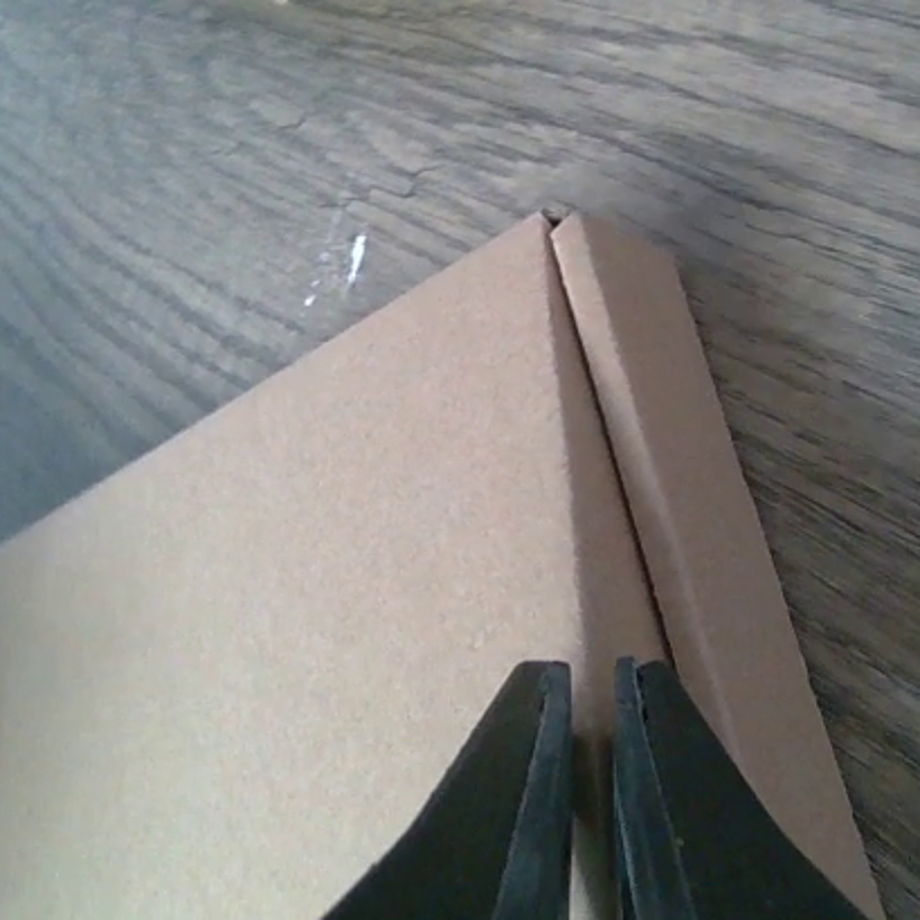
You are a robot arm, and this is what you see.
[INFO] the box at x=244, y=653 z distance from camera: 14 cm
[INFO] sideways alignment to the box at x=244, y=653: Left 6 cm
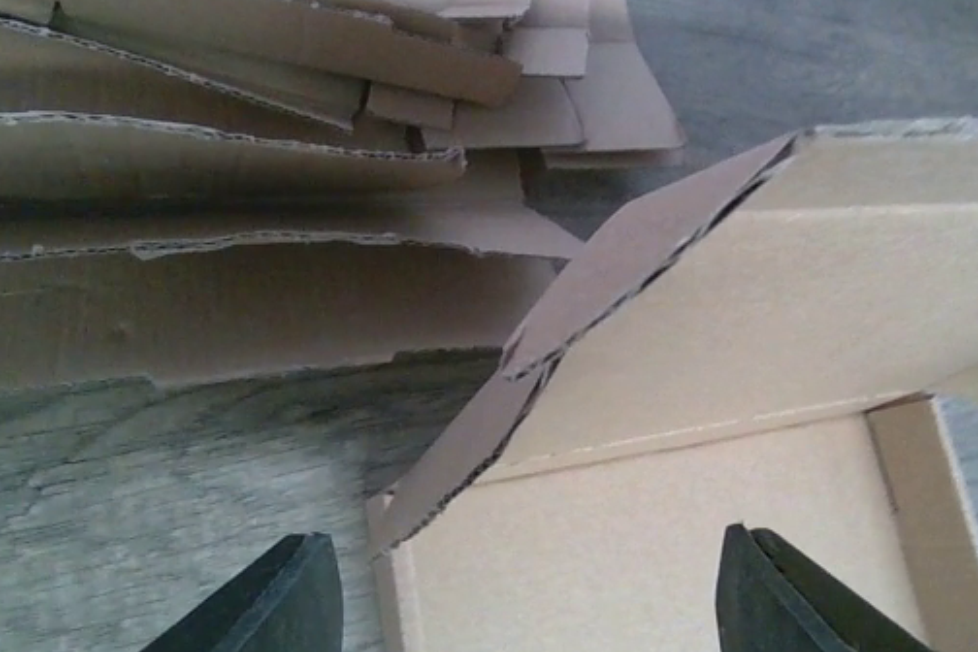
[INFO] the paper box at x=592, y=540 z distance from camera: 24 cm
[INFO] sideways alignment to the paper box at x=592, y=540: Right 2 cm
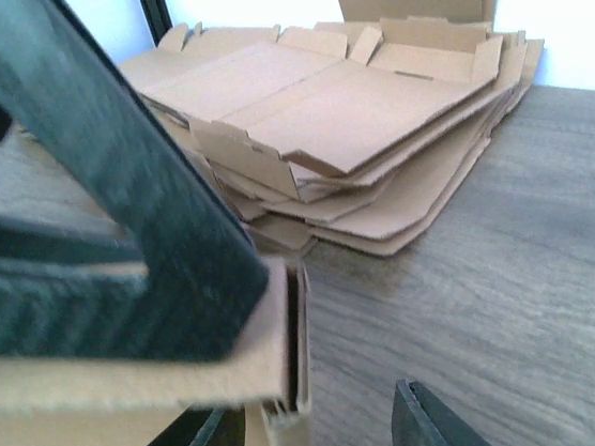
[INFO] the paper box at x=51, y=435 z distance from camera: 20 cm
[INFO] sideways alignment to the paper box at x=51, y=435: Left 13 cm
